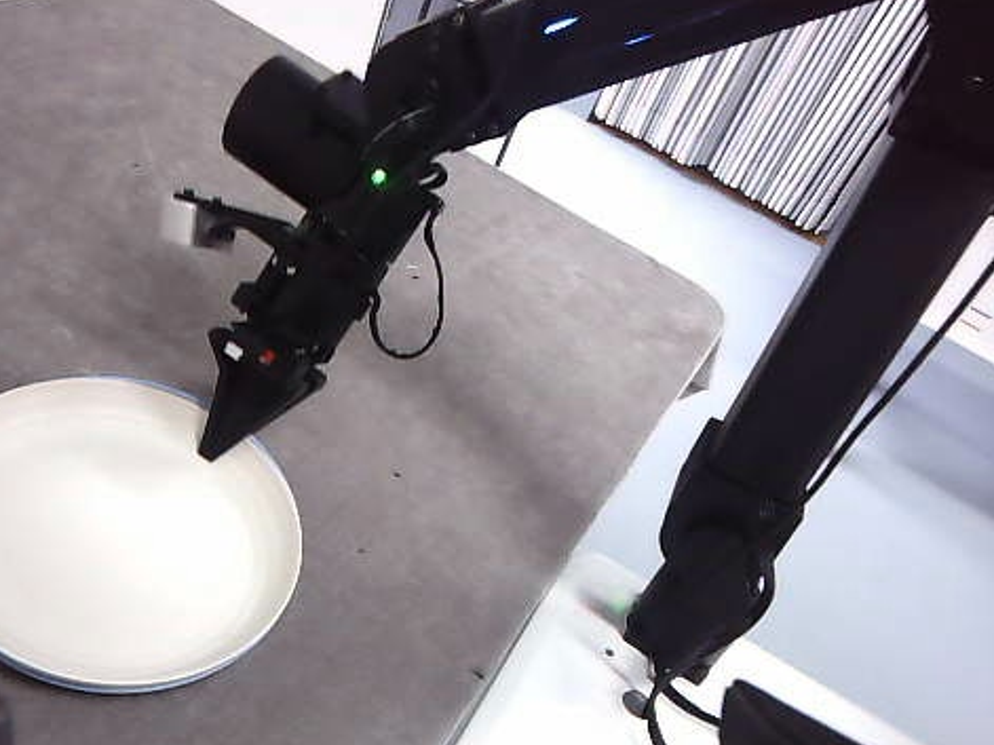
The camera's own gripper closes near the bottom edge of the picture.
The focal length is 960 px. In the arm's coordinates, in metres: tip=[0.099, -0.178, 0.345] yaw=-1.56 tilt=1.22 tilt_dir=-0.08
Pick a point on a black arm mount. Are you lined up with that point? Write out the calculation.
Black arm mount: pixel (347, 144)
Spot straight below the gripper: below the picture
Offset right in the picture ~ 0.012 m
Offset up in the picture ~ 0.419 m
Picture right, in the arm's axes = (cos(yaw), sin(yaw)) = (cos(-1.56), sin(-1.56)) = (0.011, -1.000)
Picture up, in the arm's axes = (-sin(yaw), cos(yaw)) = (1.000, 0.011)
Move = offset right * picture right + offset up * picture up = 0.012 * (0.011, -1.000) + 0.419 * (1.000, 0.011) = (0.419, -0.007) m
Target = tip + move = (0.099, -0.178) + (0.419, -0.007) = (0.518, -0.185) m
Length of the move = sqrt(0.419**2 + (-0.007)**2) = 0.419 m
Lined up (within 0.02 m)? 0.419 >= 0.02, so no
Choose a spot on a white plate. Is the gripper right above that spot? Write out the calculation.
White plate: pixel (108, 560)
Spot straight below the gripper: below the picture
Offset right in the picture ~ -0.073 m
Offset up in the picture ~ 0.298 m
Picture right, in the arm's axes = (cos(yaw), sin(yaw)) = (cos(-1.56), sin(-1.56)) = (0.011, -1.000)
Picture up, in the arm's axes = (-sin(yaw), cos(yaw)) = (1.000, 0.011)
Move = offset right * picture right + offset up * picture up = -0.073 * (0.011, -1.000) + 0.298 * (1.000, 0.011) = (0.297, 0.076) m
Target = tip + move = (0.099, -0.178) + (0.297, 0.076) = (0.396, -0.102) m
Length of the move = sqrt(0.297**2 + 0.076**2) = 0.307 m
Lined up (within 0.02 m)? 0.307 >= 0.02, so no
